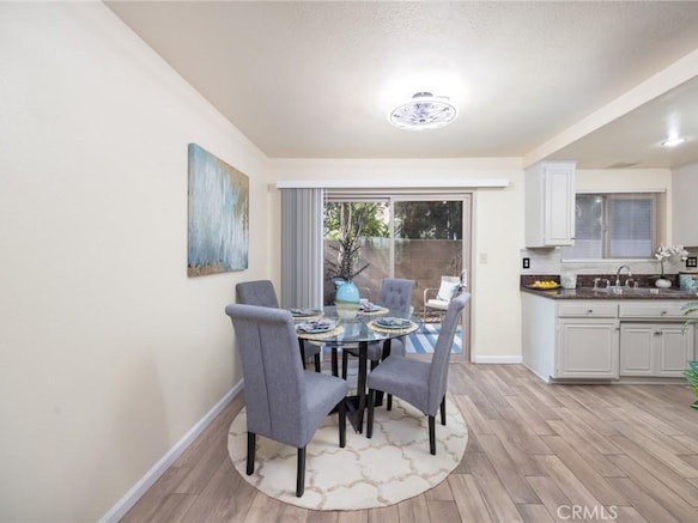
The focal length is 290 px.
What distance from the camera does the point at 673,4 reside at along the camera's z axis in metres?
1.28

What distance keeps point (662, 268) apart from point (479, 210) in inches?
86.3

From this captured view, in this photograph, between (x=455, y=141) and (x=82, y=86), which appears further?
(x=455, y=141)

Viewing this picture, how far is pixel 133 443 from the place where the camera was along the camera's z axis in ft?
5.03

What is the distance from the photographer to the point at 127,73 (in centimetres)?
147

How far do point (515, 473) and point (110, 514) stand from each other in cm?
215

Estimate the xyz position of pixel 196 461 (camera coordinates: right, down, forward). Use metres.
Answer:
(-0.95, 1.25, 1.85)

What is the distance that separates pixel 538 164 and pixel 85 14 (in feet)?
12.1

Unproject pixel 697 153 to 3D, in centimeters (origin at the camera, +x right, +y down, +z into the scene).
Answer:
(350, -108, 287)

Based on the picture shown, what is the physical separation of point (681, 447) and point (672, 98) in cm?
231

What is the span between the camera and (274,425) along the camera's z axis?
1590 millimetres

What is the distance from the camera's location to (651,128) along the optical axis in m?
2.26

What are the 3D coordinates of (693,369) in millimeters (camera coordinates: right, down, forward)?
(1316, 410, 1090)

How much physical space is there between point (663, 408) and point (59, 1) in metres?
4.61

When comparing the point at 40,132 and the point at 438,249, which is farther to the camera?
the point at 438,249

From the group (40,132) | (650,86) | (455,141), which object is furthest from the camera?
(455,141)

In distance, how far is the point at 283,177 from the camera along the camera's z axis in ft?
11.7

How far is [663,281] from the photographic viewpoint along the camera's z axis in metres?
3.17

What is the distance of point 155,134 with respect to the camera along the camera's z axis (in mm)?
1666

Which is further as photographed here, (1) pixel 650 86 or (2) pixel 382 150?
(2) pixel 382 150

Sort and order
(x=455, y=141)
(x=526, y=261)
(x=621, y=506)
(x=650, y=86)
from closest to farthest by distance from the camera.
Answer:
(x=621, y=506)
(x=650, y=86)
(x=455, y=141)
(x=526, y=261)

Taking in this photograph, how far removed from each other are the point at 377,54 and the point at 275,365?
1770mm

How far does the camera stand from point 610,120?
7.04 ft
